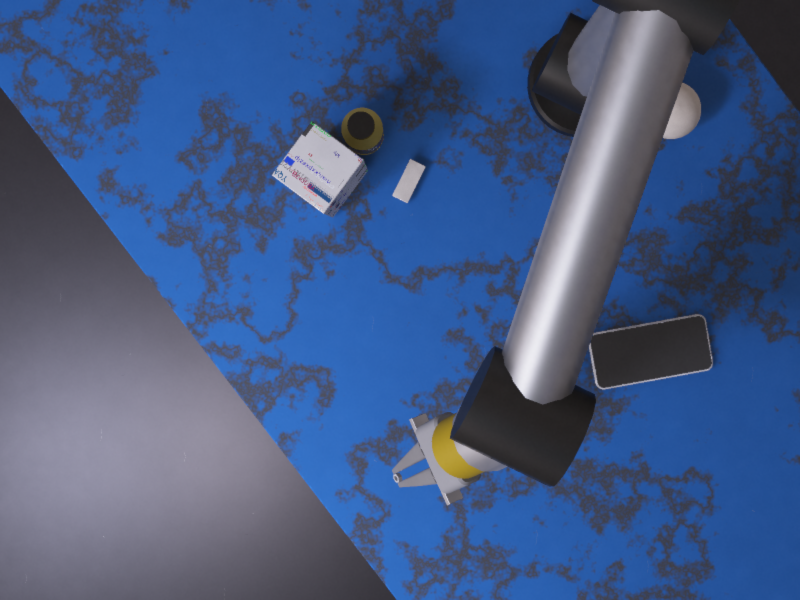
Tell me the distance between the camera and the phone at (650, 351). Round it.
1.5 meters
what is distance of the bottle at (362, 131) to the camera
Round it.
1.4 meters
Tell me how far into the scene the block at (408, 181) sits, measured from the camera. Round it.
1.5 meters
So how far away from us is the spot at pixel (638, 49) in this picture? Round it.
1.1 meters
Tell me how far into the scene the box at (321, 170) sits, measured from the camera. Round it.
1.3 meters
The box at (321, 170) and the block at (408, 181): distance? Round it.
0.2 meters
